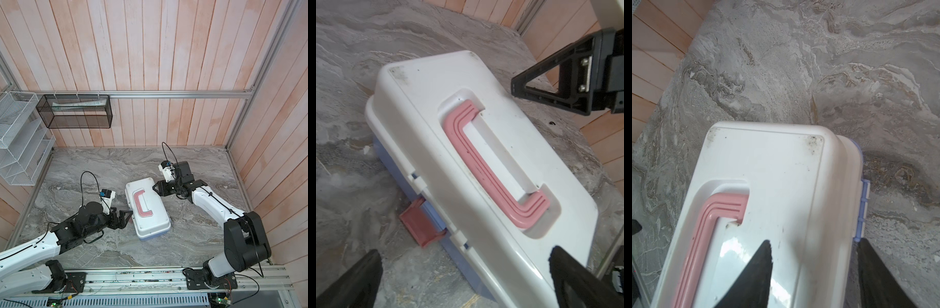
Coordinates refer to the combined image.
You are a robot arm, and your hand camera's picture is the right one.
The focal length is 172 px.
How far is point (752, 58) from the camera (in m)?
0.383
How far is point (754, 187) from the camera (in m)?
0.127
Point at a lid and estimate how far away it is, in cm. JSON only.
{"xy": [776, 159], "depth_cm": 12.6}
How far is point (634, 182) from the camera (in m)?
0.452
